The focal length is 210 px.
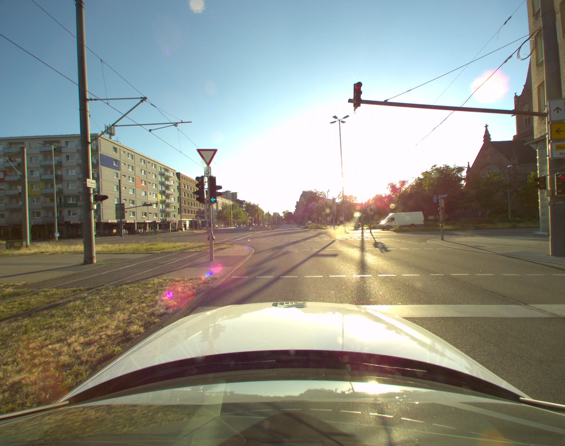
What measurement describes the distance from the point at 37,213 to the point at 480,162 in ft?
397

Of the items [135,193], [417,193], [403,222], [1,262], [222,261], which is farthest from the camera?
[417,193]

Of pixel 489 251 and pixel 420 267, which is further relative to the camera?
pixel 489 251

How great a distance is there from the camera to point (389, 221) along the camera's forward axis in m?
34.1

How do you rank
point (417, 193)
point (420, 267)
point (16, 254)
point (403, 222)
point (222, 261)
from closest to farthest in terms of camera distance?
point (420, 267)
point (222, 261)
point (16, 254)
point (403, 222)
point (417, 193)

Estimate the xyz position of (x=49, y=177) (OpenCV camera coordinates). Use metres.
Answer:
(-47.52, -8.72, 42.46)

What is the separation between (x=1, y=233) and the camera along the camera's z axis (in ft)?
155

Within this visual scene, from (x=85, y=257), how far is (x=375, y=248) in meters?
15.5

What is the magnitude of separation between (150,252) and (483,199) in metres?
55.5

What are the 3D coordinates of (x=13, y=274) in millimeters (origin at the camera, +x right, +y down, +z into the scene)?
(-9282, 1783, 7199)

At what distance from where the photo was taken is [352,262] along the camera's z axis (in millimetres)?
7947

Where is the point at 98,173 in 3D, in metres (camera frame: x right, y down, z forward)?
(-38.40, -9.64, 43.15)

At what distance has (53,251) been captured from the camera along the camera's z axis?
1309 cm

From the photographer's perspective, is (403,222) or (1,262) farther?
(403,222)

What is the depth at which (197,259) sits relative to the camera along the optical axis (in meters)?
9.15

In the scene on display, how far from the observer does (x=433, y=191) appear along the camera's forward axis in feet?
145

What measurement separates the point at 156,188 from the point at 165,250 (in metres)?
58.5

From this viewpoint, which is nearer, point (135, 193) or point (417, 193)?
point (135, 193)

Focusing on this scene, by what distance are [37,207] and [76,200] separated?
27.4ft

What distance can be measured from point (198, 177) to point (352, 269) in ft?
22.6

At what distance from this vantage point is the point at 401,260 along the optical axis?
26.7ft

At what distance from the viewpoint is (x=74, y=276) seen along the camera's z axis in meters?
6.82

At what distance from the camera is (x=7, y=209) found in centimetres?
4278
